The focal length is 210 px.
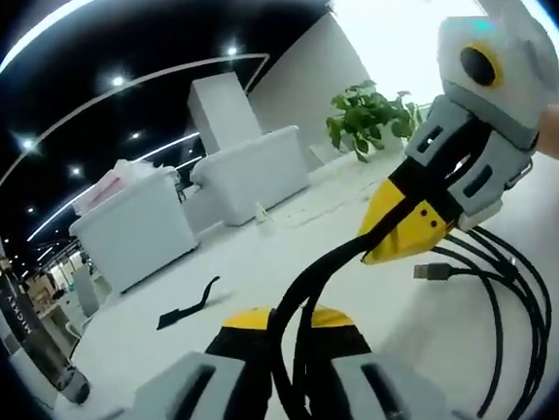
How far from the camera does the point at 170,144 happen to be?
4.425 m

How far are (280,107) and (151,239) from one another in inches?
138.27

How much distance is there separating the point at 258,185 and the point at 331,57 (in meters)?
2.535

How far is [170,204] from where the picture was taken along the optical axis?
1.872 feet

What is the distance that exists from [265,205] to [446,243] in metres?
0.587

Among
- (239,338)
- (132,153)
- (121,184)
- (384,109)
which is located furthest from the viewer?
(132,153)

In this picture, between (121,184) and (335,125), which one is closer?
(121,184)

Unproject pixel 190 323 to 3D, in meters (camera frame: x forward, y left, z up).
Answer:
(0.230, 0.124, -0.154)

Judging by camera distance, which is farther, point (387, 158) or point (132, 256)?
point (387, 158)

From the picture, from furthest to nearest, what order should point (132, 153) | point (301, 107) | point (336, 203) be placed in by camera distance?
point (132, 153), point (301, 107), point (336, 203)

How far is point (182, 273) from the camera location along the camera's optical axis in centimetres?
44.4

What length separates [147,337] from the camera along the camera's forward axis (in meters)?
0.218

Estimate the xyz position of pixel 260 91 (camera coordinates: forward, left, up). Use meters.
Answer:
(3.661, 0.420, 2.387)

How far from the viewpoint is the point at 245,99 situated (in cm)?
283.5

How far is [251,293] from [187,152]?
5.451m

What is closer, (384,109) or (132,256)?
(132,256)

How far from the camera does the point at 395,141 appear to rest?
692 mm

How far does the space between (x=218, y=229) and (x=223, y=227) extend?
2.3 cm

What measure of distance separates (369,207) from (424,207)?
0.037m

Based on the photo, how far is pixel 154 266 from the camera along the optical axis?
0.543 m

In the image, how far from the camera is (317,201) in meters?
0.530

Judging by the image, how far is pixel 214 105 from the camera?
2.592m

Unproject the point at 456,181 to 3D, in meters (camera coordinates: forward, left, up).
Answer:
(0.087, -0.104, 0.017)
